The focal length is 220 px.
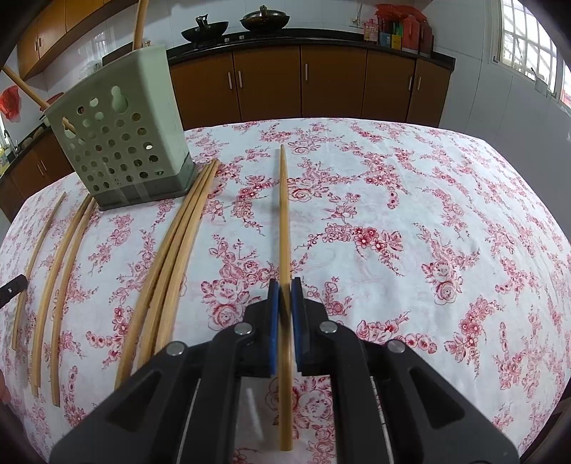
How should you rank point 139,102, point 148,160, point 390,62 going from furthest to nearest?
point 390,62 > point 148,160 > point 139,102

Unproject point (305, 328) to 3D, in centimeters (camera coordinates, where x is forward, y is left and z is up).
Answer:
(8.0, -0.8, -3.8)

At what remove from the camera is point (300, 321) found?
8.5 centimetres

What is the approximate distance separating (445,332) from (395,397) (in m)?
0.090

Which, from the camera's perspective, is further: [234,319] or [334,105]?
[334,105]

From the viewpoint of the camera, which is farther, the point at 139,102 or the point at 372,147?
the point at 372,147

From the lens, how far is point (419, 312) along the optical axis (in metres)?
0.115

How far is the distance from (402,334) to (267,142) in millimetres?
244

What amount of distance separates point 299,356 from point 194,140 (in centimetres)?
30.1

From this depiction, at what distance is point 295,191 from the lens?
0.193m

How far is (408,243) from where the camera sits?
151 millimetres

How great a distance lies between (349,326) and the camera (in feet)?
0.377

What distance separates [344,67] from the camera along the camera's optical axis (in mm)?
1012

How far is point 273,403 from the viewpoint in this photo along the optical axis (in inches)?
3.48

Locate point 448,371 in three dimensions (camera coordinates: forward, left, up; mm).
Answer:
(86, -101, -85)

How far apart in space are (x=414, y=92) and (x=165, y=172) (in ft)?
5.528

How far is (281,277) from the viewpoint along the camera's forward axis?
0.134m
